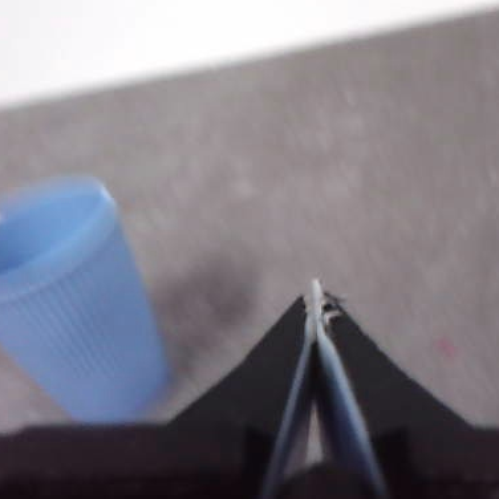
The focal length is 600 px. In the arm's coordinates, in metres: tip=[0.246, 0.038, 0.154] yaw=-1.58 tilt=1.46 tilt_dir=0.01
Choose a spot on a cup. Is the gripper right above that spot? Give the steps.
Cup: pixel (61, 305)
Where the gripper would land: below the image
Offset right in the image ≈ -0.124 m
Offset up in the image ≈ 0.104 m
Image right, in the arm's axes = (cos(yaw), sin(yaw)) = (cos(-1.58), sin(-1.58)) = (-0.009, -1.000)
Image up, in the arm's axes = (-sin(yaw), cos(yaw)) = (1.000, -0.009)
Move = offset right × image right + offset up × image up = -0.124 × (-0.009, -1.000) + 0.104 × (1.000, -0.009) = (0.105, 0.123) m
Target = tip + move = (0.246, 0.038) + (0.105, 0.123) = (0.351, 0.161) m
Length of the move = √(0.105² + 0.123²) = 0.162 m
Lined up (within 0.02 m)? 0.162 ≥ 0.02, so no
